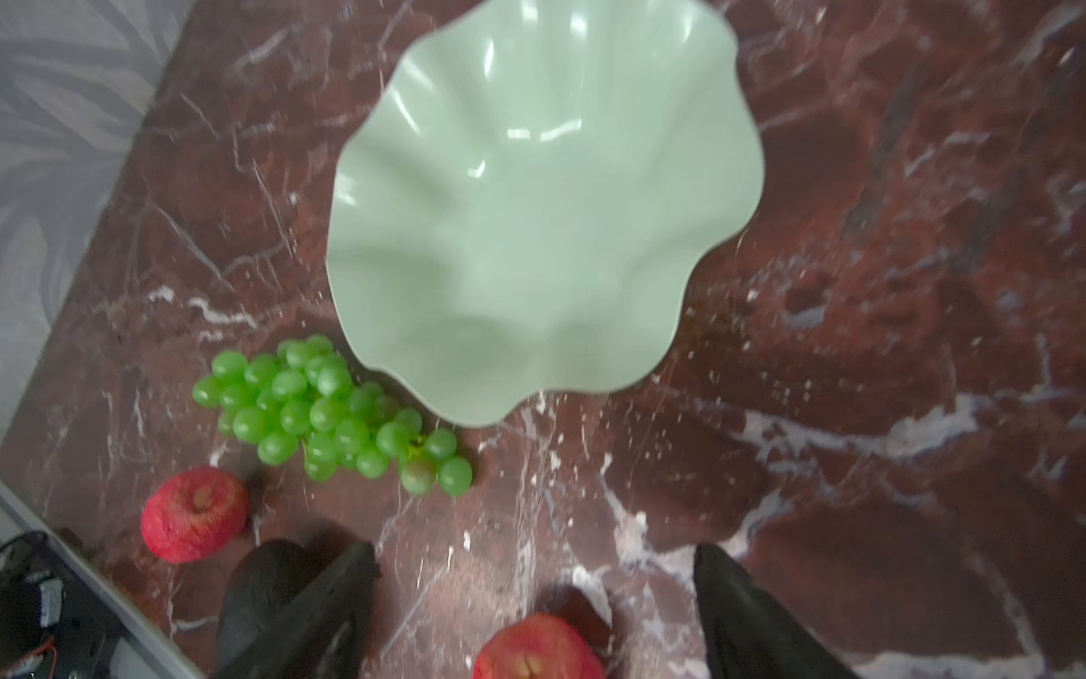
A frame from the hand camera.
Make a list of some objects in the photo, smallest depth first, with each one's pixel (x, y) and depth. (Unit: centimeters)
- red apple: [538, 646], 16.1 cm
- green grape bunch: [305, 396], 23.5 cm
- light green bowl: [529, 202], 24.7 cm
- red apple: [197, 511], 24.9 cm

